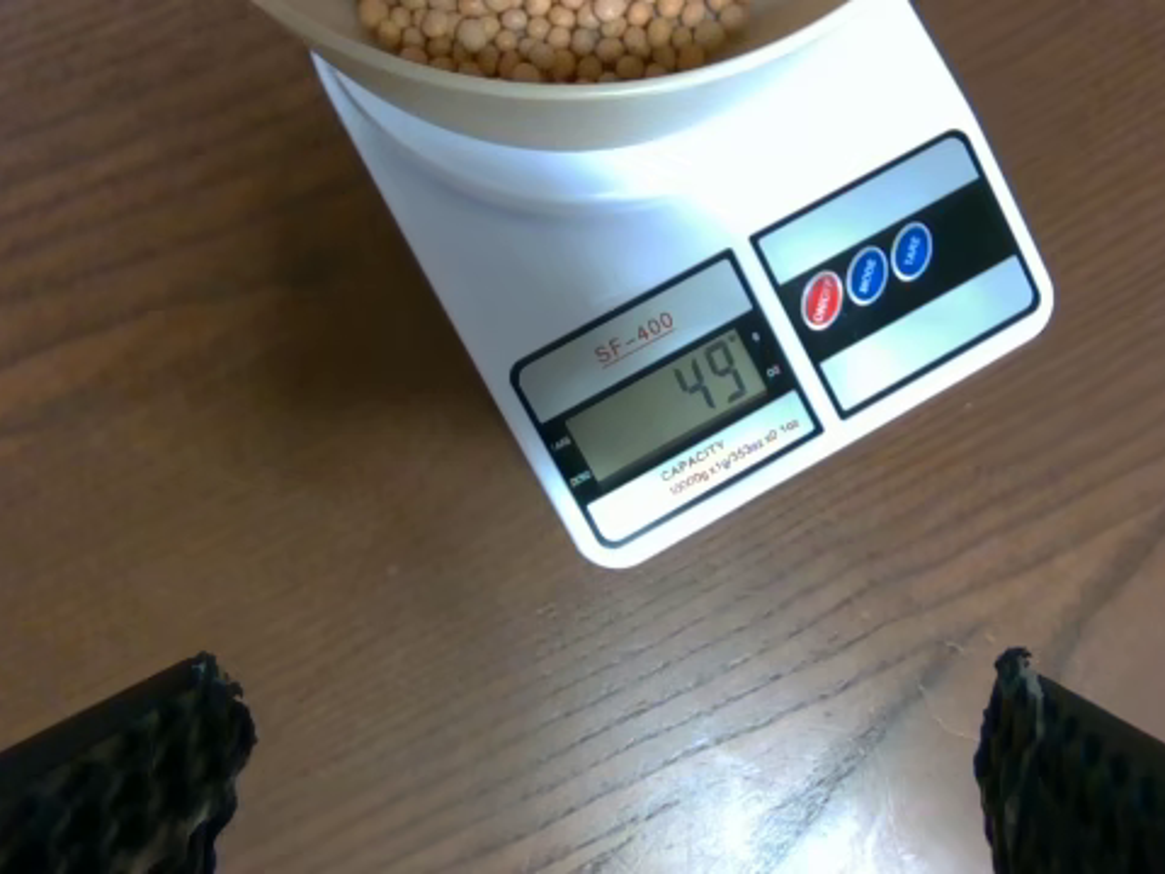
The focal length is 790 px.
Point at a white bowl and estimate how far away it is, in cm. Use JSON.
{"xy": [535, 117], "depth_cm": 13.9}
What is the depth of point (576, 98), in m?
0.128
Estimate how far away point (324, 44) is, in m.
0.124
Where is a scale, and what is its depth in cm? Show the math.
Position in the image: (724, 287)
Edge pixels: (455, 324), (941, 59)
Size in pixels = √((941 − 455)² + (324 − 59)²) = 554 px
Actual size ≈ 15.3 cm
Depth = focal length × actual size / size in pixels = 790 × 15.3 / 554 = 21.8 cm
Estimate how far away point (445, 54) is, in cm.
18.3
